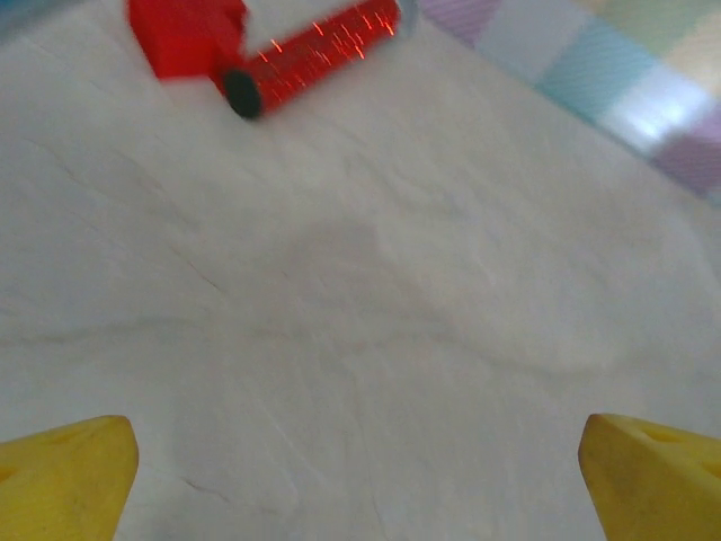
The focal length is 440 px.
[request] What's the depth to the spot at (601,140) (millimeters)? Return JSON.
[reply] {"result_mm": 490}
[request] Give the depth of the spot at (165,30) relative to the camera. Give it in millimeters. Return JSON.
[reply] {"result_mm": 287}
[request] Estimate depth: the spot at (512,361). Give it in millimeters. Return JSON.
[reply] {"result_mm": 303}
